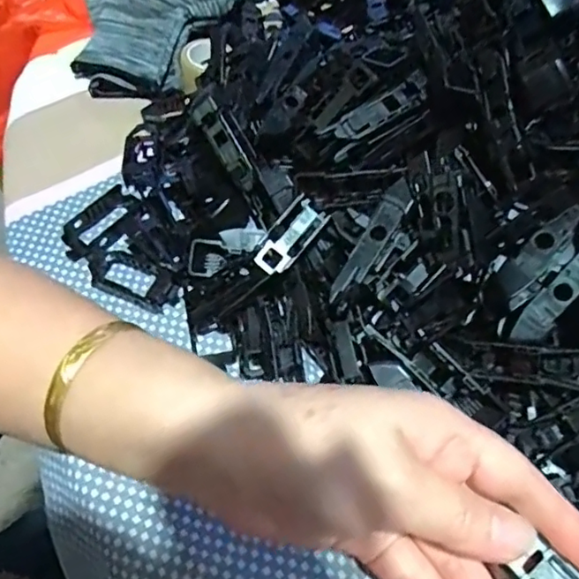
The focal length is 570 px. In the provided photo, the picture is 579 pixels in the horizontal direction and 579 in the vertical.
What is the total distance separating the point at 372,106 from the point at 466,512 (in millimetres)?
187

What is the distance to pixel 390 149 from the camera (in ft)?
0.933

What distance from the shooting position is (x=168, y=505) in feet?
0.783

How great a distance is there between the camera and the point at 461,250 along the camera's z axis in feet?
0.787

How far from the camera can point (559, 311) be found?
0.235 metres

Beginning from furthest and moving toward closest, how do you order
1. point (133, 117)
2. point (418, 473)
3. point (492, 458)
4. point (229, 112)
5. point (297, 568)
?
1. point (133, 117)
2. point (229, 112)
3. point (297, 568)
4. point (492, 458)
5. point (418, 473)

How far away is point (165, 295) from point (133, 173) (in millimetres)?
90

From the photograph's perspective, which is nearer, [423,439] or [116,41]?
[423,439]

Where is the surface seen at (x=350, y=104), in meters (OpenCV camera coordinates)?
(0.030, -0.091, 0.280)

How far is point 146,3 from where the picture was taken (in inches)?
16.24

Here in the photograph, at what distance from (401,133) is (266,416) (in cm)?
17.1

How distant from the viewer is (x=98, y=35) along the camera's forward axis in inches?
15.98

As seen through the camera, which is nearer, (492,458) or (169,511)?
(492,458)

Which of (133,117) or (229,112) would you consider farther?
(133,117)

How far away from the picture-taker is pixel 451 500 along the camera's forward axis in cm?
17.1

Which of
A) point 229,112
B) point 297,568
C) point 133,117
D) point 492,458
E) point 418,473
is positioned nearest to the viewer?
point 418,473

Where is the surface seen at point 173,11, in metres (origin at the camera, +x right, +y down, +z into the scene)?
(-0.079, -0.190, 0.390)

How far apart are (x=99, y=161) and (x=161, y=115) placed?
0.162ft

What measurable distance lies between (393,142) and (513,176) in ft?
0.200

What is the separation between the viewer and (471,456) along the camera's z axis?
0.189 m

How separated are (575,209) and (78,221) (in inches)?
9.85

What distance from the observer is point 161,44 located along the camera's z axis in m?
0.387

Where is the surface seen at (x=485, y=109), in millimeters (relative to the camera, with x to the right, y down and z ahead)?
(91, -84, 266)
